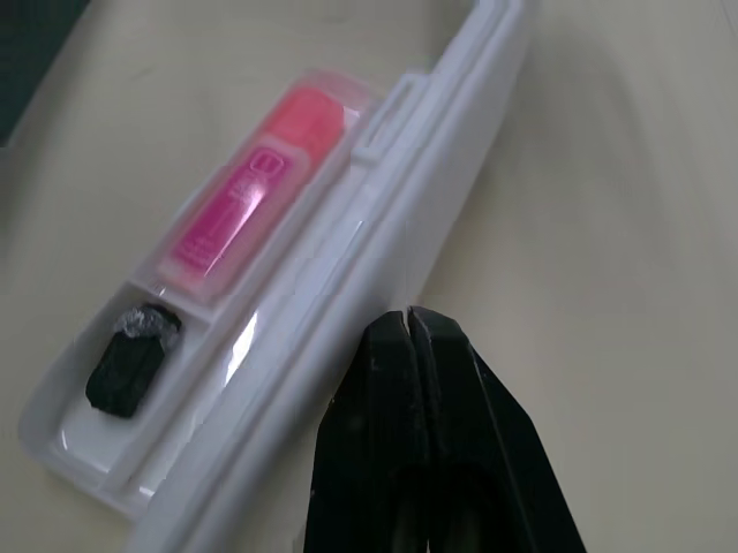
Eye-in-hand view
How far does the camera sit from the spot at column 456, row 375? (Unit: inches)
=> 2.6 in.
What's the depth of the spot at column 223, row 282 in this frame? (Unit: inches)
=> 6.2 in.
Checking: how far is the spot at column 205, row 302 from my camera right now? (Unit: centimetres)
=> 15.8 cm.
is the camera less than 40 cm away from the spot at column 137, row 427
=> Yep.
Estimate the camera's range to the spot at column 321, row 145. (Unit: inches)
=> 7.2 in.
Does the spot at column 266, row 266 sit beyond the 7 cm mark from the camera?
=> Yep.
